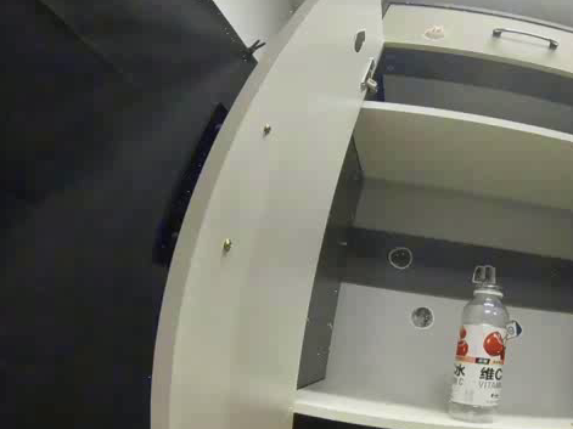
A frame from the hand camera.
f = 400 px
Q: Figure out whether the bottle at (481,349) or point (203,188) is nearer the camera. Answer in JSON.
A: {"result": "point (203,188)"}
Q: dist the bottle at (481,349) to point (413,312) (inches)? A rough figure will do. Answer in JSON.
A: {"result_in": 10}
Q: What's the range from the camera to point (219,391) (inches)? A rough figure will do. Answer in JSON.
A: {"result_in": 9}
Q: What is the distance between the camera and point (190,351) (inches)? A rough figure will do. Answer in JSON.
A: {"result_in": 8}
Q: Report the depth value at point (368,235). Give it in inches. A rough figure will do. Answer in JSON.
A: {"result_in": 28}
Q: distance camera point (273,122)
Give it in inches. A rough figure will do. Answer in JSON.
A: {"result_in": 11}
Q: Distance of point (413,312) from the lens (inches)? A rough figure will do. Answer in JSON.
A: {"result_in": 25}
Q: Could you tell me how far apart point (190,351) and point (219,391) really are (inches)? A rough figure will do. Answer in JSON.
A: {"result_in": 2}
